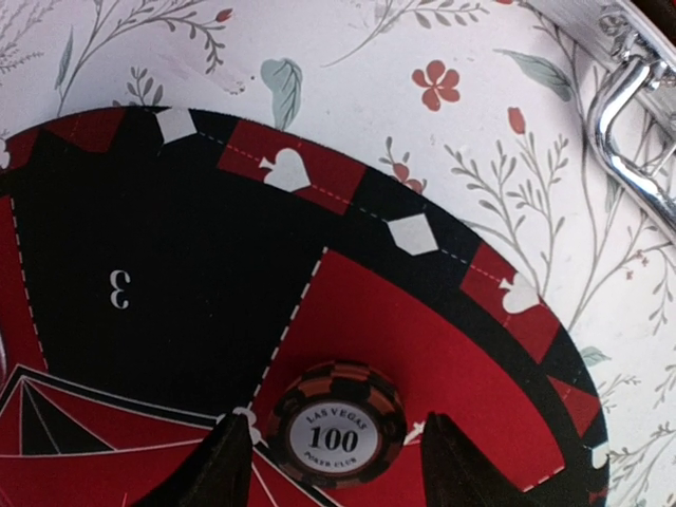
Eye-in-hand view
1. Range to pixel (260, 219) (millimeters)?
Looks like 107 mm.
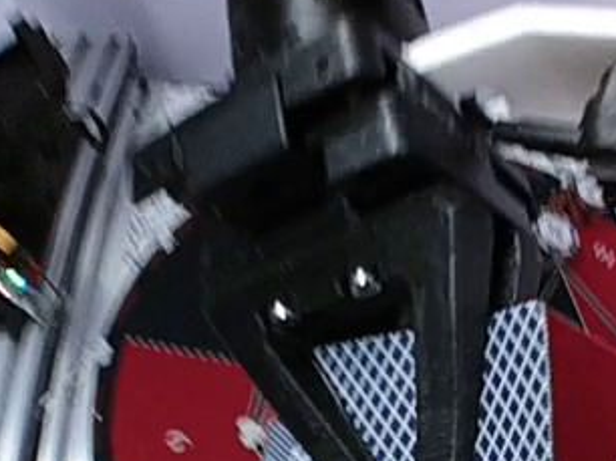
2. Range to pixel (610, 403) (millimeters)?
Looks like 423 mm.
